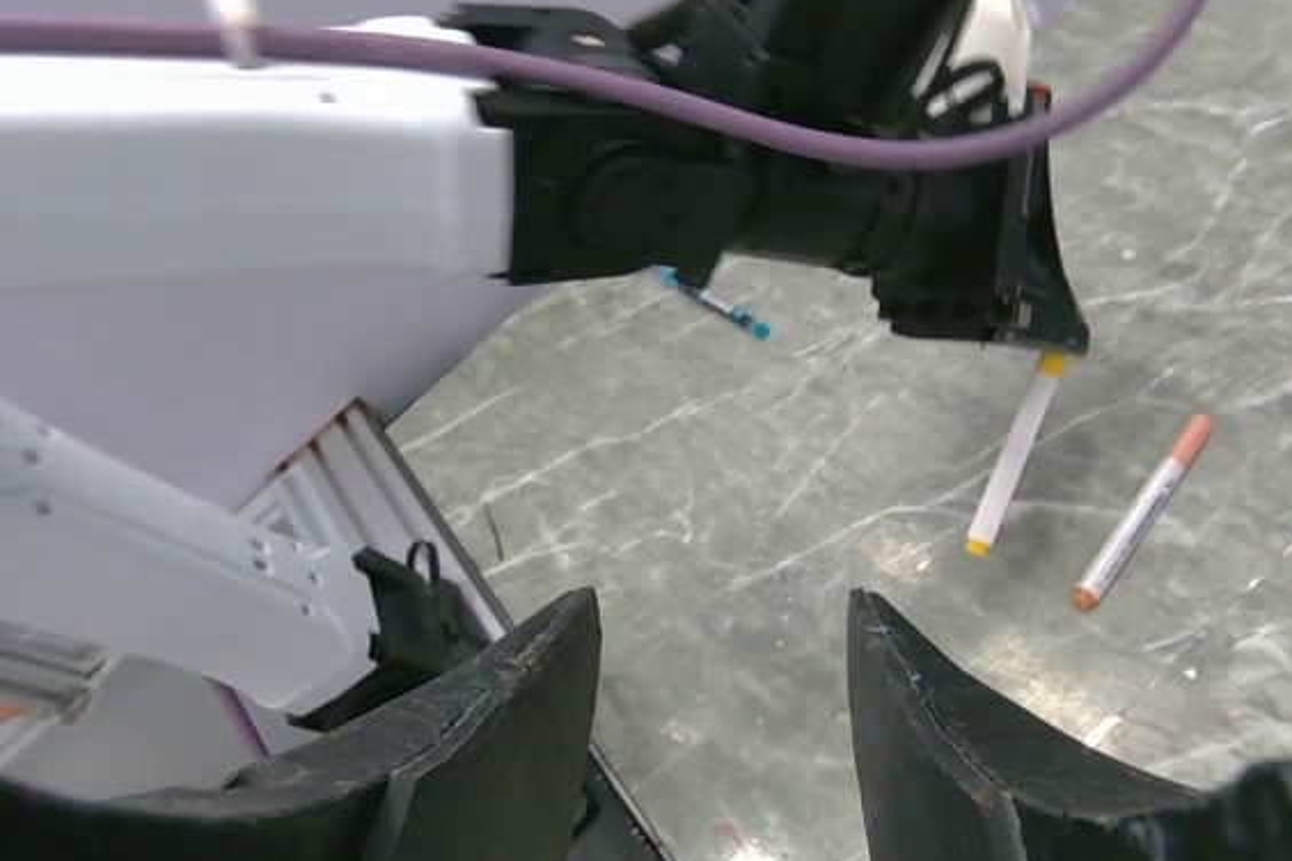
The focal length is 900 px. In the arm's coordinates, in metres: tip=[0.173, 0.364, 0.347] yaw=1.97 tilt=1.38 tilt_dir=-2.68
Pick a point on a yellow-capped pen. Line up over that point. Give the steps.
Yellow-capped pen: at (1011, 461)
Spot straight below the gripper: (985, 856)
Gap right in the image: about 0.041 m
Gap up in the image: about 0.170 m
Image right, in the arm's axes = (cos(yaw), sin(yaw)) = (cos(1.97), sin(1.97)) = (-0.389, 0.921)
Image up, in the arm's axes = (-sin(yaw), cos(yaw)) = (-0.921, -0.389)
Move = gap right * image right + gap up * image up = 0.041 * (-0.389, 0.921) + 0.170 * (-0.921, -0.389) = (-0.173, -0.028) m
New position = tip + move = (0.173, 0.364) + (-0.173, -0.028) = (0.000, 0.336) m
Distance to move = sqrt((-0.173)^2 + (-0.028)^2) = 0.175 m
Already lined up (within 0.02 m)? 0.175 >= 0.02, so no
